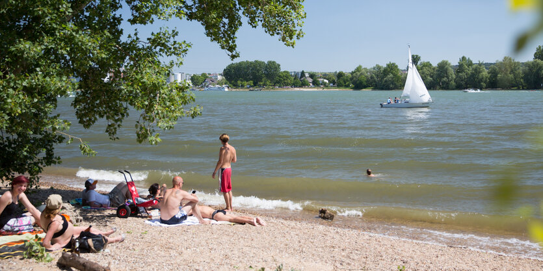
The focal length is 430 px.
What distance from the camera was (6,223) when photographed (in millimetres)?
7512

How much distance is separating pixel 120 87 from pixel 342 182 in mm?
10475

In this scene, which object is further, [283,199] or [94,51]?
[283,199]

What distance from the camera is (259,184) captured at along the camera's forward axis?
54.8ft

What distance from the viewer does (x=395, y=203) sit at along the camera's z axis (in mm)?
13867

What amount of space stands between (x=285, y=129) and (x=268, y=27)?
27027 millimetres

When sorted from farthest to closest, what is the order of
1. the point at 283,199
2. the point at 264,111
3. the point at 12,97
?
the point at 264,111 > the point at 283,199 > the point at 12,97

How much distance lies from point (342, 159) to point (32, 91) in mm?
16836

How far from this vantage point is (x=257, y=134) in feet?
112

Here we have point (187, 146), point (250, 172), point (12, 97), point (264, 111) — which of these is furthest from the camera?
point (264, 111)

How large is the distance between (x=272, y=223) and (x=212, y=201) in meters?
3.82

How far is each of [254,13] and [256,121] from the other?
3610cm

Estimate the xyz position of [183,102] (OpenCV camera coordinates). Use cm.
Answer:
(-181, -68, 885)

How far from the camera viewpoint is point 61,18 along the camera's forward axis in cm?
773

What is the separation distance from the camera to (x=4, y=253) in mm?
6383

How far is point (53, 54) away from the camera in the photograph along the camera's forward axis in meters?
7.96

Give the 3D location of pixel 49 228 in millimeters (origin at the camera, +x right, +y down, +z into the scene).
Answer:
(-3520, 1472, 6809)

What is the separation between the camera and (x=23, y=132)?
8383mm

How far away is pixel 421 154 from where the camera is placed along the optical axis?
77.5 feet

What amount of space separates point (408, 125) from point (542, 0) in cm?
4338

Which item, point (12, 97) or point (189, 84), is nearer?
point (12, 97)

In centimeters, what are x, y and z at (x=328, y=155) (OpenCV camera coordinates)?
(314, 111, 2359)

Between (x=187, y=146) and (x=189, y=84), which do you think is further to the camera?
(x=187, y=146)
